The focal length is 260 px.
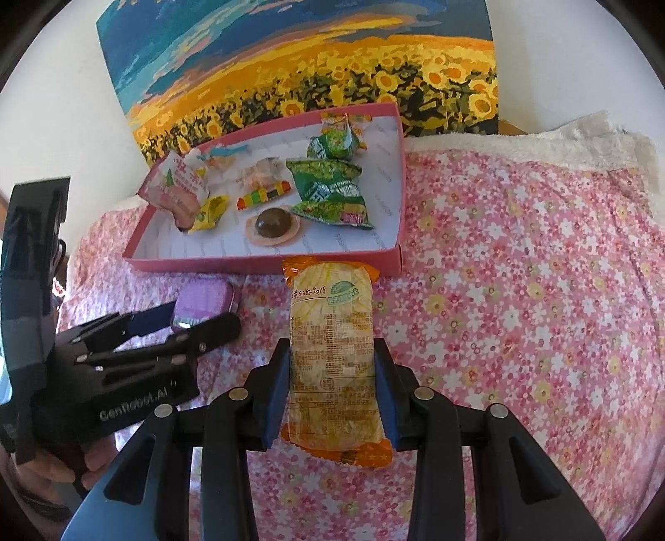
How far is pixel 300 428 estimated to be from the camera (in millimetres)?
96

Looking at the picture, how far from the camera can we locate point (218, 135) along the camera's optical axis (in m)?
0.263

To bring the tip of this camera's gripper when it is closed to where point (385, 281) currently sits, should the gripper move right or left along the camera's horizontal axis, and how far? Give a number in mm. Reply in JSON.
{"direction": "right", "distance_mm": 32}

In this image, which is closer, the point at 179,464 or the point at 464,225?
the point at 179,464

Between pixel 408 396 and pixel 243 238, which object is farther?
pixel 243 238

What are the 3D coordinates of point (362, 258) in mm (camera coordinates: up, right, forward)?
(11, 15, 134)

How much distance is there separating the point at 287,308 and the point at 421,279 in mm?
87

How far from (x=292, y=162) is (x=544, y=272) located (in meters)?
0.195

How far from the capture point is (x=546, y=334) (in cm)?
10.8

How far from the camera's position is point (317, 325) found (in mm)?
112

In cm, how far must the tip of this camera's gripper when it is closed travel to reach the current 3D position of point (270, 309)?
6.0

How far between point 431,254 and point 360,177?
0.089 meters

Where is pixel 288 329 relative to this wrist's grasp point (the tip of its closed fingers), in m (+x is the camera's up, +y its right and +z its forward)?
(0.005, -0.030, 0.029)

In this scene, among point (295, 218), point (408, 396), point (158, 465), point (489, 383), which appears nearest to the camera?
point (158, 465)

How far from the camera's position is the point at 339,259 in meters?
0.137

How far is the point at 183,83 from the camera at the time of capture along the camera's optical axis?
0.679 ft

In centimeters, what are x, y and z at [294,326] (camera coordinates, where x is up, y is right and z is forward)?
(-2.1, -1.7, 11.4)

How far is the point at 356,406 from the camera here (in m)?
0.097

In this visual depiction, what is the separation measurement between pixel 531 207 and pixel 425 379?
0.469ft

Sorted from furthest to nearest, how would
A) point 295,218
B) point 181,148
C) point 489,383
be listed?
point 181,148
point 295,218
point 489,383

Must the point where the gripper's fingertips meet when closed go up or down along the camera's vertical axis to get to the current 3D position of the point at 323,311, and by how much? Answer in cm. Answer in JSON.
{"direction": "up", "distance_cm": 2.2}

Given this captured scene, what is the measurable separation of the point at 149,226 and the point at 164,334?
14.5cm

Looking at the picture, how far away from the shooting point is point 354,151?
178 millimetres

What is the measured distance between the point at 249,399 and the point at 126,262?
1.040 feet

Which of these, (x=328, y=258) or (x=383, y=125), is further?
(x=383, y=125)

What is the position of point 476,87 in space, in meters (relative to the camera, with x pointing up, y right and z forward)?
(0.185, 0.139, 0.166)

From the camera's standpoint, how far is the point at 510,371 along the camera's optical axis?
0.109 m
